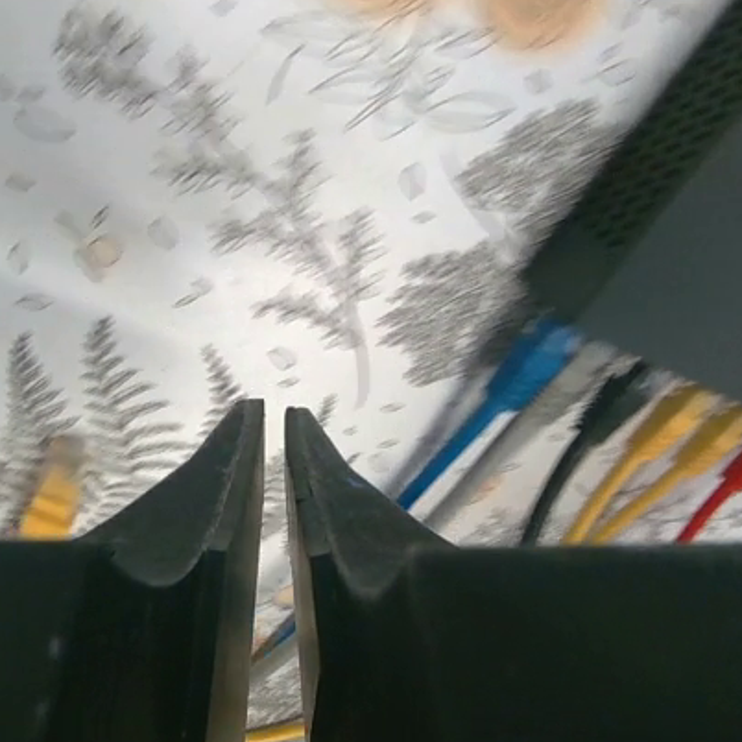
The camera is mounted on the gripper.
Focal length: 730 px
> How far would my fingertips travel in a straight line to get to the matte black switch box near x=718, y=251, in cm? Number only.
12.6
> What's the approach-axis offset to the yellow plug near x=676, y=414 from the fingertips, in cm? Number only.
5.3
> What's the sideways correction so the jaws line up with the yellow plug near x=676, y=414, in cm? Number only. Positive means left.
-13.5
